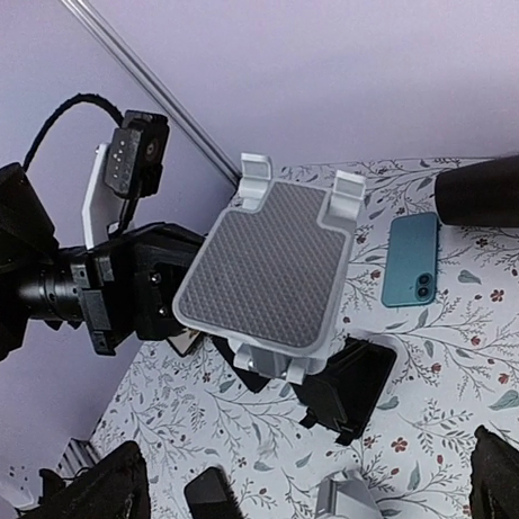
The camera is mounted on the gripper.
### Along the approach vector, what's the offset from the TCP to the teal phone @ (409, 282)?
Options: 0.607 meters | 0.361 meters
0.361 meters

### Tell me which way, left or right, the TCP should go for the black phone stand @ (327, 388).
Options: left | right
right

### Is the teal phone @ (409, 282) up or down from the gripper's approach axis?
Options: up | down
down

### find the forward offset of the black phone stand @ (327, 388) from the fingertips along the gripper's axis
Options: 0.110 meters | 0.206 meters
0.206 meters

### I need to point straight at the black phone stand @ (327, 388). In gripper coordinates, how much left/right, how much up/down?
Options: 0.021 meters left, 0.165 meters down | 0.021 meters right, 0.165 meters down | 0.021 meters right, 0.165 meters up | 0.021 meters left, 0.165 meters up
0.021 meters right, 0.165 meters down

